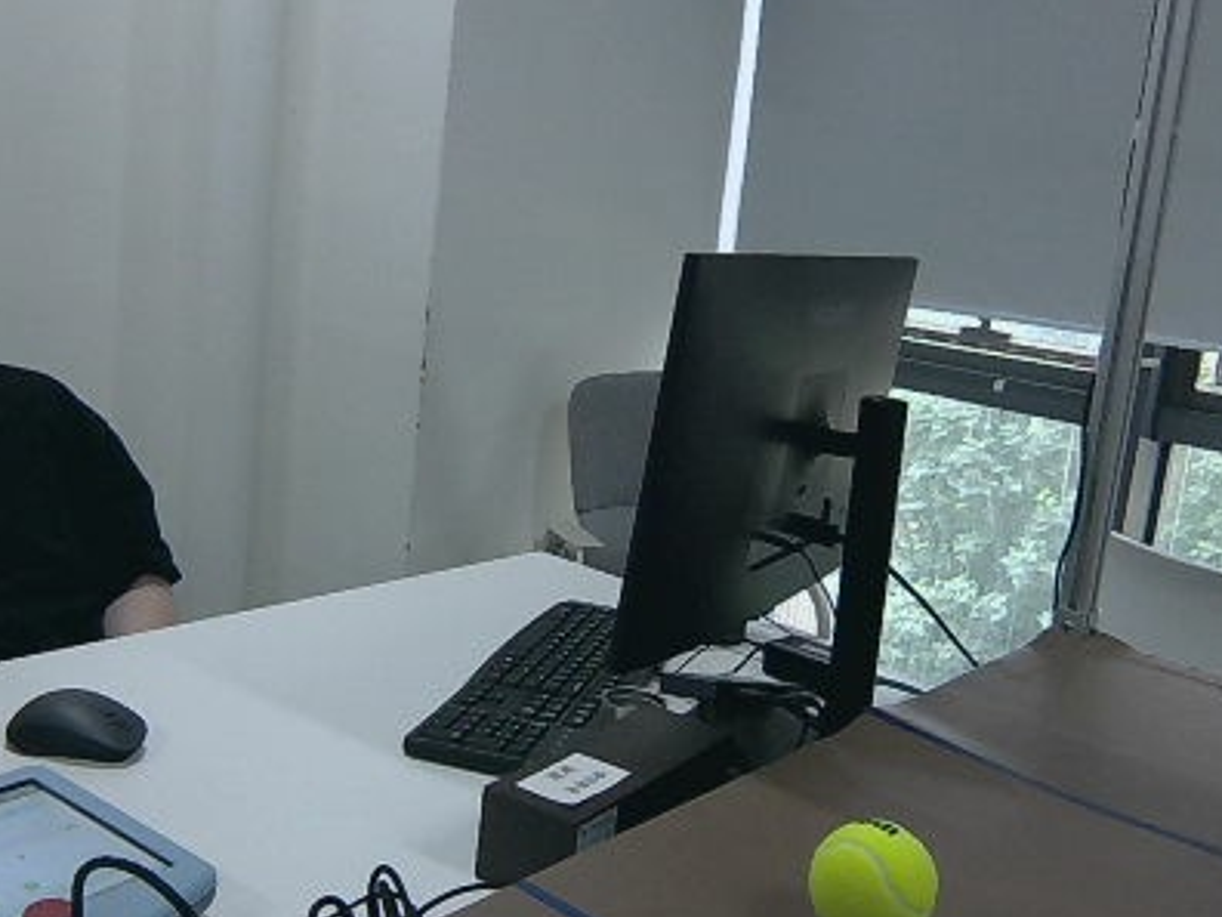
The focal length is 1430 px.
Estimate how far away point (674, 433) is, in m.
1.03
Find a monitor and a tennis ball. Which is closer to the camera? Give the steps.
Monitor: pixel (779, 433), depth ≈ 120.2 cm
Tennis ball: pixel (874, 881), depth ≈ 75.5 cm
Depths: 75.5 < 120.2
Closer: tennis ball
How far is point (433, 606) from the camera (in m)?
1.58
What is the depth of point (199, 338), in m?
2.59
